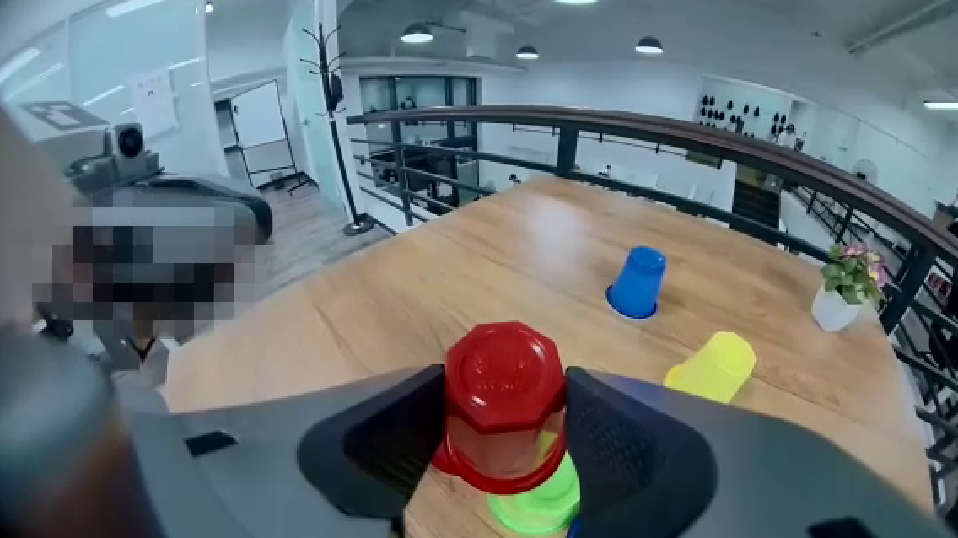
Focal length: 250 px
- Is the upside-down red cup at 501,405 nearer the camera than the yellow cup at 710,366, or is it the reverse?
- the upside-down red cup
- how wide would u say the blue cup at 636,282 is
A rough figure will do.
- 57mm
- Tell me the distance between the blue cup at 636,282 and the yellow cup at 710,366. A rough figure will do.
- 133mm
